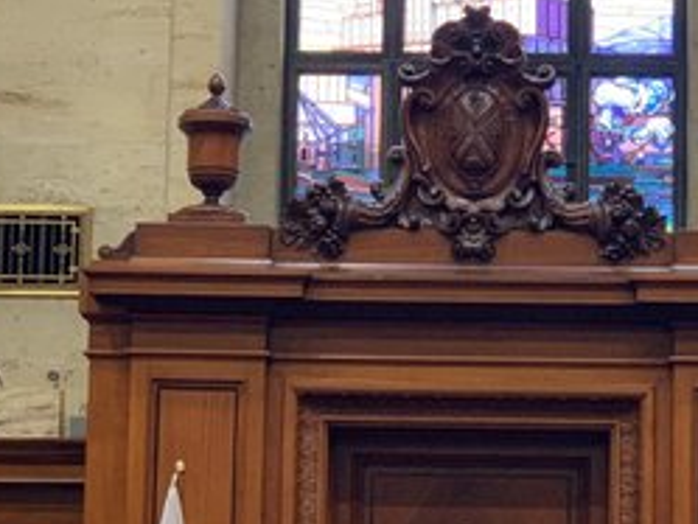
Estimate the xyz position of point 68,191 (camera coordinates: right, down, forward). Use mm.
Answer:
(-1125, -282, 9650)

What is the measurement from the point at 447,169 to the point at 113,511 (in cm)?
145

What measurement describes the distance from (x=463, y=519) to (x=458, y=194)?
100cm

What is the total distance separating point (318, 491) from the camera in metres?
7.24

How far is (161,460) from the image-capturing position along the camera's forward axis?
720 centimetres

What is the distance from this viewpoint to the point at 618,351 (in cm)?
726

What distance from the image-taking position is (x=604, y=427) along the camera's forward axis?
7242 millimetres

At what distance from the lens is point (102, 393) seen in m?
7.32

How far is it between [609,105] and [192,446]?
3747 millimetres

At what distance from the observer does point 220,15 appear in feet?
32.0

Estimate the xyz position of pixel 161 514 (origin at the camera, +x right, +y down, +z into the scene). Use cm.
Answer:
(-56, 75, 715)

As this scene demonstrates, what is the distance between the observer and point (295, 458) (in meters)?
7.24

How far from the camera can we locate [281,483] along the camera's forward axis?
722 cm

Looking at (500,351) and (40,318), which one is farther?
(40,318)

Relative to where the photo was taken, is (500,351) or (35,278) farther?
(35,278)

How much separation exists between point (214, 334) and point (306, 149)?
10.6 feet

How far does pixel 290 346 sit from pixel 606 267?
994mm

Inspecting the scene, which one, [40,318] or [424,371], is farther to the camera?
[40,318]

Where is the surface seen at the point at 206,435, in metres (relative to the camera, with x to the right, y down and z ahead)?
(-0.43, 0.52, 7.19)

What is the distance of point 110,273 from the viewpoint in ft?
23.5

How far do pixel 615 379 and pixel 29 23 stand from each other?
354 centimetres
